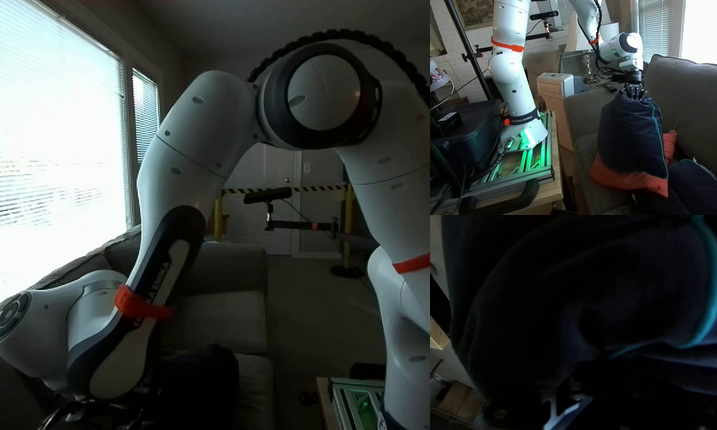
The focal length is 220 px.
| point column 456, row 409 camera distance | 334 cm |
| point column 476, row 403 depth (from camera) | 353 cm |
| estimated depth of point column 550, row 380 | 11 cm |
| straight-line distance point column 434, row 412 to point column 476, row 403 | 59 cm |
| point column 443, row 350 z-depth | 259 cm |
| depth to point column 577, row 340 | 10 cm |
